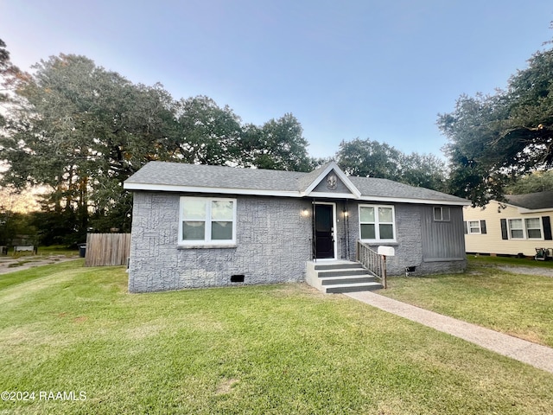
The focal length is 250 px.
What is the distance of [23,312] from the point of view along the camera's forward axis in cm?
529

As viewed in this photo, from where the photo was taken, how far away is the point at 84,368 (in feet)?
10.2

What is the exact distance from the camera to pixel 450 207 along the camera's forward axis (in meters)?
10.8

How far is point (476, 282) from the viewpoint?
848cm

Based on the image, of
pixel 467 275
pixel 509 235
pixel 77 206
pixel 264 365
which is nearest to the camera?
pixel 264 365

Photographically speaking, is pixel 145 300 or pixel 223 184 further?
pixel 223 184

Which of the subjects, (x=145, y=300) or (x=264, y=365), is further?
(x=145, y=300)

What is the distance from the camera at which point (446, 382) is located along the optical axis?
2.80 metres

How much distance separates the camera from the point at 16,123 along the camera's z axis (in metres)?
18.5

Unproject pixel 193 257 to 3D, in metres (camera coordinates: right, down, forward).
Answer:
(-2.56, 1.52, 7.62)

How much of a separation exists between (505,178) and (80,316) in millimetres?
20140

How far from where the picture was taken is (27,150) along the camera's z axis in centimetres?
1872

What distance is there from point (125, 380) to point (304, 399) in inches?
80.1

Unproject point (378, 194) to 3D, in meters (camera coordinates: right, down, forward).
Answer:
(3.98, -0.52, 9.66)

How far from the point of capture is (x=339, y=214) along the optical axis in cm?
935

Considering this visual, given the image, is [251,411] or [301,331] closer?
[251,411]

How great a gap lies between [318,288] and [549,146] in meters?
13.2

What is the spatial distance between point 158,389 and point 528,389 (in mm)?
3972

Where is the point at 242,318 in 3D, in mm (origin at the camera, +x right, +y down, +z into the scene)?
(-677, 2201, 4926)

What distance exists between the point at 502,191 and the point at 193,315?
61.1 ft

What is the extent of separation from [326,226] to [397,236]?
3.11 metres

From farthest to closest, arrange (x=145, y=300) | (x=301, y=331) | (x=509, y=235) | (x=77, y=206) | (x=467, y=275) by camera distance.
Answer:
(x=77, y=206), (x=509, y=235), (x=467, y=275), (x=145, y=300), (x=301, y=331)

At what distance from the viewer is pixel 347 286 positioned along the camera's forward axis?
7.27 meters
